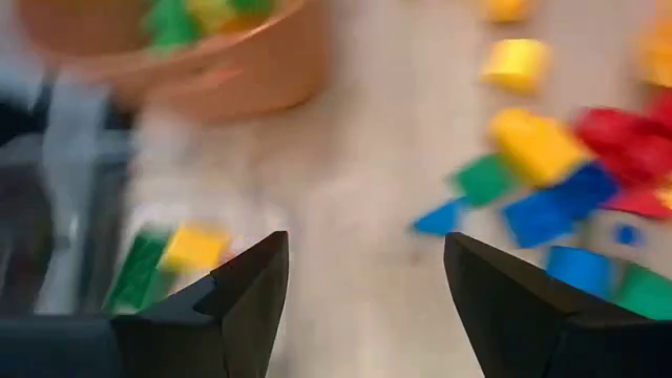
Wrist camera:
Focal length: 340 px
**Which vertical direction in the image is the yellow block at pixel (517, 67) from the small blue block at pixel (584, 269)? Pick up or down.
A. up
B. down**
A

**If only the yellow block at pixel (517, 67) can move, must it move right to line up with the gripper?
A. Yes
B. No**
B

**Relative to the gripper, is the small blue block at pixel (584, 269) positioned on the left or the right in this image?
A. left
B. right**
B

